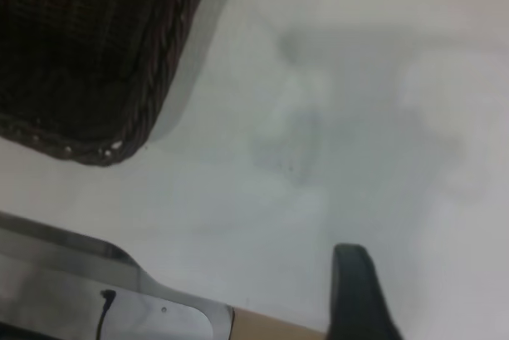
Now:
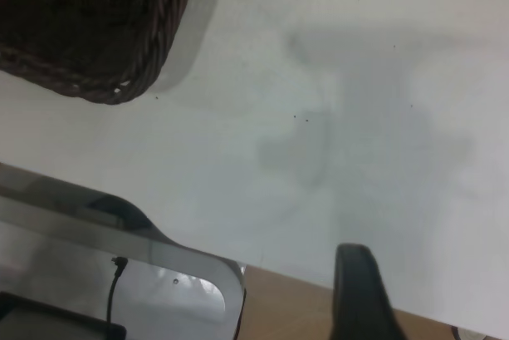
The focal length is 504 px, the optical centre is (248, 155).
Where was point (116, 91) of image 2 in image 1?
[107, 153]
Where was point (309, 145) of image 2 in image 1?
[292, 192]
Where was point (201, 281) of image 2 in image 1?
[189, 309]
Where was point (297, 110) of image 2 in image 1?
[281, 159]
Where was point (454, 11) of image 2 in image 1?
[429, 67]
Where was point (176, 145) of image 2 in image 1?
[164, 192]
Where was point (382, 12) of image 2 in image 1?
[361, 68]
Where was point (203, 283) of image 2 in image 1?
[192, 311]
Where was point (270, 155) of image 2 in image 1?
[255, 201]
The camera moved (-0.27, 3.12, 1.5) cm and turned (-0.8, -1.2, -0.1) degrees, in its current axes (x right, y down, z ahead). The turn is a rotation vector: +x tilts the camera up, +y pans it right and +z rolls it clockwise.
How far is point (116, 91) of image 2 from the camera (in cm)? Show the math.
Same point in image 1: (107, 153)
Lens distortion: small
With the camera's turn undone = (107, 153) rotated by (0.8, 1.2, 0.1) degrees = (118, 146)
Disparity in y = 146 - 91 = 55 px
Pixels from centre = 146 - 155 = -9 px
Depth = (focal length * move down - pixels from centre * move ahead) / disparity = (504 * 3.12 - (-9) * 1.5) / 55 = (1572.48 - (-13.5)) / 55 = 1585.98 / 55 = 28.8 cm
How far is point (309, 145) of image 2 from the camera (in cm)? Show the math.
Same point in image 1: (292, 192)
Lens distortion: small
With the camera's turn undone = (292, 192) rotated by (0.8, 1.2, 0.1) degrees = (303, 185)
Disparity in y = 185 - 145 = 40 px
Pixels from centre = 185 - 155 = 30 px
Depth = (focal length * move down - pixels from centre * move ahead) / disparity = (504 * 3.12 - 30 * 1.5) / 40 = (1572.48 - 45) / 40 = 1527.48 / 40 = 38.2 cm
